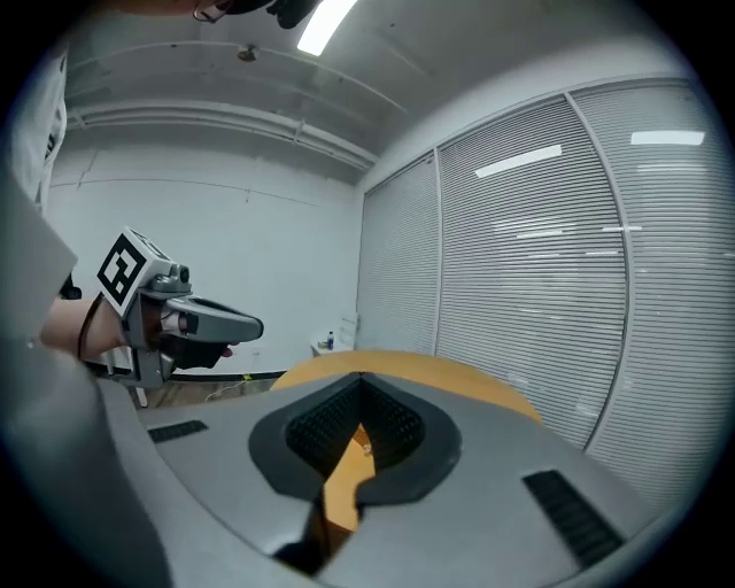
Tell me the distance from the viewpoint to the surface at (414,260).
I'd estimate 140.9 cm.
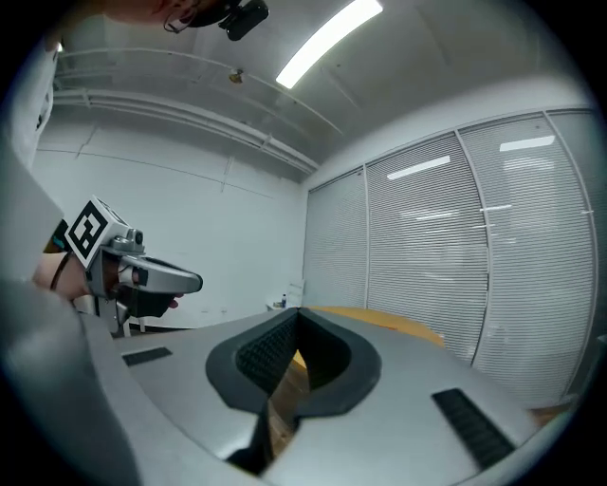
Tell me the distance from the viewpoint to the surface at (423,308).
I'd estimate 93.3 cm.
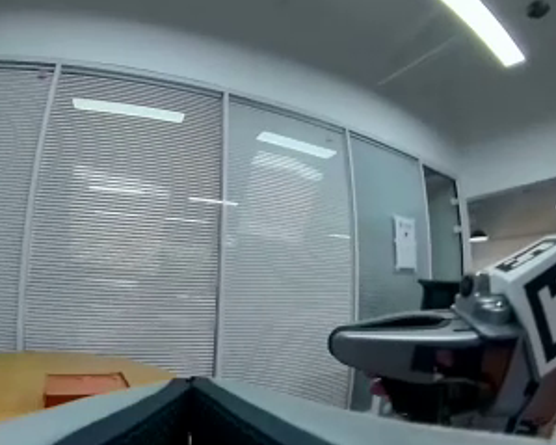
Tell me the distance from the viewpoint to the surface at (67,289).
I'd estimate 114.0 cm.
